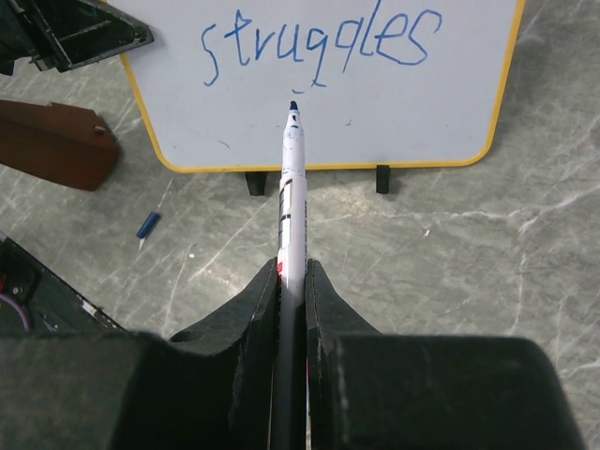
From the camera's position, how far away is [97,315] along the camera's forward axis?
1.689ft

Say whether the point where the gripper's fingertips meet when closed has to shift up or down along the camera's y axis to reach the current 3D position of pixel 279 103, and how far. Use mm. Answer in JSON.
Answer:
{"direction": "up", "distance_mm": 134}

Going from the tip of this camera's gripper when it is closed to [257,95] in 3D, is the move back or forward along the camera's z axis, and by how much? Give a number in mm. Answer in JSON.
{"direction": "forward", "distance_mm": 204}

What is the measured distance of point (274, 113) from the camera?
363mm

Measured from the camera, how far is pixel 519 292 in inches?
13.42

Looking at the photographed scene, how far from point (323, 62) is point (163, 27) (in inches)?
5.71

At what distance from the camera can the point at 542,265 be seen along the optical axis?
0.338 m

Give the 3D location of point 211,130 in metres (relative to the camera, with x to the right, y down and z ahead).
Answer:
(-0.098, -0.095, 0.378)

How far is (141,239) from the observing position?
0.510 metres

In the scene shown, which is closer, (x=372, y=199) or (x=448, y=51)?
(x=448, y=51)

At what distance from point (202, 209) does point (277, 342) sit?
391mm

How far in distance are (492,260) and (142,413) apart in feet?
1.222

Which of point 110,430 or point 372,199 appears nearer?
point 110,430

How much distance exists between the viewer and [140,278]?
1.638ft

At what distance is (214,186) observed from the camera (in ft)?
1.577

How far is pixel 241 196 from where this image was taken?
464 mm

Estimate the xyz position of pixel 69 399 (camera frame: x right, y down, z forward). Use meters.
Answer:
(-0.020, 0.015, 0.031)

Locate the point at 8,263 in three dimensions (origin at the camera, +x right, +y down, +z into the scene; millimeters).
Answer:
(-482, 66, 588)

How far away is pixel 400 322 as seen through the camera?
373mm

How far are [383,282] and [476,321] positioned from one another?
95mm

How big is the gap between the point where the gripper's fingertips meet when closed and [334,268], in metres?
0.262

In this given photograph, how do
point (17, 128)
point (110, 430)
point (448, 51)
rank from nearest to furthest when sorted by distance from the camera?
point (110, 430) < point (448, 51) < point (17, 128)

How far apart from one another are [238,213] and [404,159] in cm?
21.1

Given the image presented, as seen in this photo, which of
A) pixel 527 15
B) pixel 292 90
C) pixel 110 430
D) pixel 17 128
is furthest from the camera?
pixel 17 128

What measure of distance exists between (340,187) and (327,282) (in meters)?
0.304

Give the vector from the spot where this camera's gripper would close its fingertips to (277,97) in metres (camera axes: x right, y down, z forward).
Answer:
(-0.023, -0.139, 0.204)
